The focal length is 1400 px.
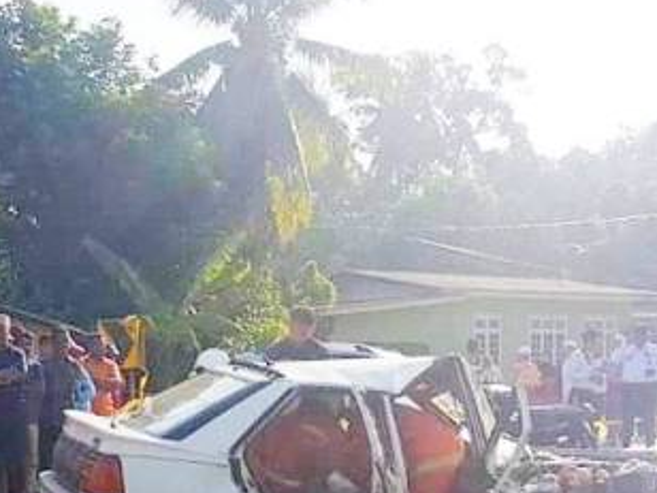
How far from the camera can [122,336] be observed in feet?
59.4

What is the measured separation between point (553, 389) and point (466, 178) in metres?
40.0

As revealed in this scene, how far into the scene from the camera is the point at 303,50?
28276 millimetres

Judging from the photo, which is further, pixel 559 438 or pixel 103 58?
pixel 103 58

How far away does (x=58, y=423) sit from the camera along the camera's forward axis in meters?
12.8

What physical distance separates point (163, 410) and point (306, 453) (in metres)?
0.87

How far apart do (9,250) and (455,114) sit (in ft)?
132

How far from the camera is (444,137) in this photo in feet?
201

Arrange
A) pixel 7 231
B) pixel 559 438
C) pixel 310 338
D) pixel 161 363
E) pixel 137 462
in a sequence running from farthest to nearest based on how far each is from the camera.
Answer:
pixel 7 231
pixel 161 363
pixel 559 438
pixel 310 338
pixel 137 462

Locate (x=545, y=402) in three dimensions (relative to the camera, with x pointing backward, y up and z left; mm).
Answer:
(-17586, -1930, -2671)

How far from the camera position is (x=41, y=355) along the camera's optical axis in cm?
1316

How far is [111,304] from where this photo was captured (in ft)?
75.5

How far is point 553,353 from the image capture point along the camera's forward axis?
3360cm

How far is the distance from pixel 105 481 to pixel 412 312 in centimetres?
2396

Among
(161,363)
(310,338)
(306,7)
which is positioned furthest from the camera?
(306,7)

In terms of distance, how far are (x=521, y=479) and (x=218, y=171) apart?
54.1 ft

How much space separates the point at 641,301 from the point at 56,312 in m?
18.4

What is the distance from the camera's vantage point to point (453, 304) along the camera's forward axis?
31560mm

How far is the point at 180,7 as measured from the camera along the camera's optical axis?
27.9 m

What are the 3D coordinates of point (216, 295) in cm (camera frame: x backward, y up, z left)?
(-2175, -76, 174)

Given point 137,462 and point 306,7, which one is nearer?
point 137,462

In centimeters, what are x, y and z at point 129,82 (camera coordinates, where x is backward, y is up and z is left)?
(-2512, 295, 358)
